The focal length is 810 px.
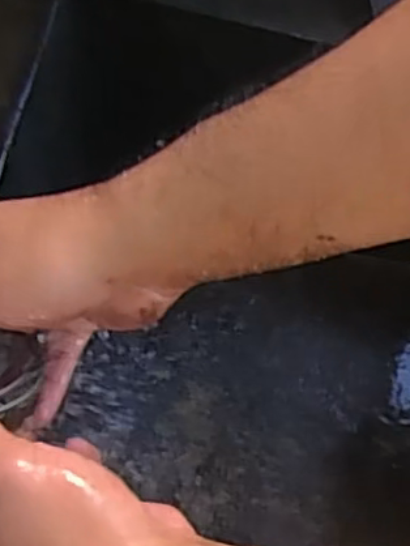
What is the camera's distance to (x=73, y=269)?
1.058ft

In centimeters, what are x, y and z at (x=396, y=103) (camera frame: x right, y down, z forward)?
(6.4, -5.6, 27.4)

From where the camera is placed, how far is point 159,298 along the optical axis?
0.35 m

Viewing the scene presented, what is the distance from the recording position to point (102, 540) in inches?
11.09

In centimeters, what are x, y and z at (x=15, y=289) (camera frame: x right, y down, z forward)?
(-7.6, 0.7, 32.3)

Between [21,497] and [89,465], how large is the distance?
0.098ft

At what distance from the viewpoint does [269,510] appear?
101.4cm

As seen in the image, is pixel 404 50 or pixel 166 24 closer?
pixel 404 50

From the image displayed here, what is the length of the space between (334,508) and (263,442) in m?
0.12

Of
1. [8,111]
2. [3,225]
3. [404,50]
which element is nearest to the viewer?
[404,50]

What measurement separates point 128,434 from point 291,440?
0.699 feet

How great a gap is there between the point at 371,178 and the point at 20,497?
0.557 ft

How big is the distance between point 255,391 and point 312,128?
31.33 inches

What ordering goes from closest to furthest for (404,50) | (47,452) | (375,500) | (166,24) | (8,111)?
(404,50) < (47,452) < (8,111) < (166,24) < (375,500)

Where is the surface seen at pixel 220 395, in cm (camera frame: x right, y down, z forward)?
(2.0, 16.2, 105.5)

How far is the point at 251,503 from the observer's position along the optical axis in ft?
3.33

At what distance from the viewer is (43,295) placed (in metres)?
0.33

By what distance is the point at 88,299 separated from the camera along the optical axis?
331mm

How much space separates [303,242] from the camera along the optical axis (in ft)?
1.03

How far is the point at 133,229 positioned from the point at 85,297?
0.04 meters

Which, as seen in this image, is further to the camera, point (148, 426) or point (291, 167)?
point (148, 426)

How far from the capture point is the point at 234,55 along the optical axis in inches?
29.06

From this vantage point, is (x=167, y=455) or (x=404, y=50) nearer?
(x=404, y=50)
